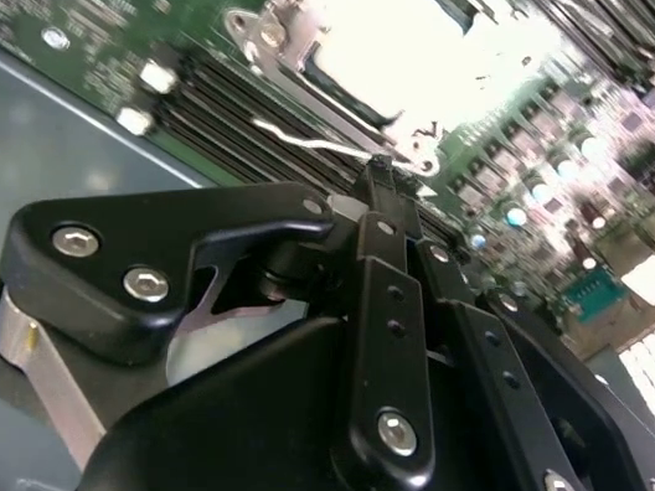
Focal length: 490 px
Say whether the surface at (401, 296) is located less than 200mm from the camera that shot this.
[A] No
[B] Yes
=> [B]
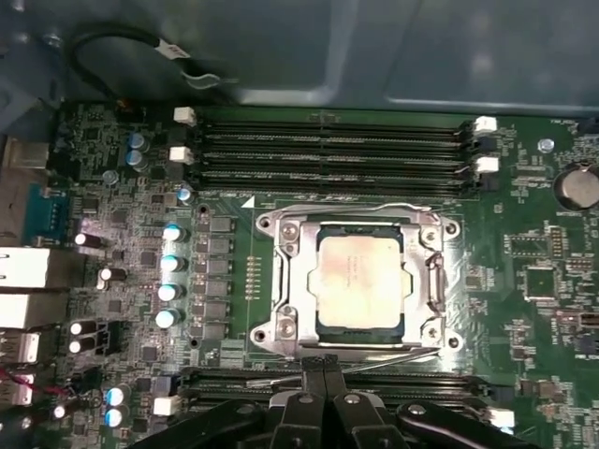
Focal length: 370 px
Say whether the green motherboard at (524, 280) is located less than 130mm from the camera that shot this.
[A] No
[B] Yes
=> [A]
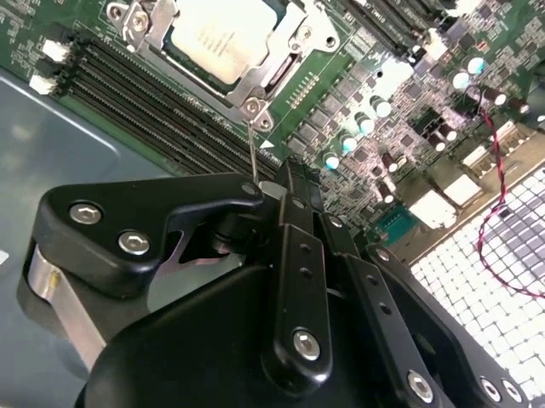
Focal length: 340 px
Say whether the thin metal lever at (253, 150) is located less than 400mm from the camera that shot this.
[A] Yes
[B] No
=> [A]
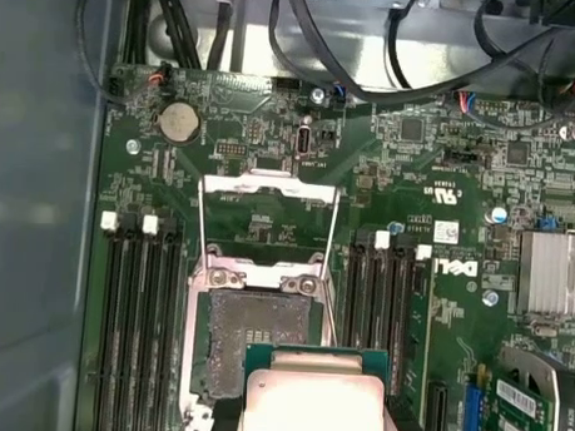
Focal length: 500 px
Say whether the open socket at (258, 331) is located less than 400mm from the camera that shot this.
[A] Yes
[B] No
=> [A]
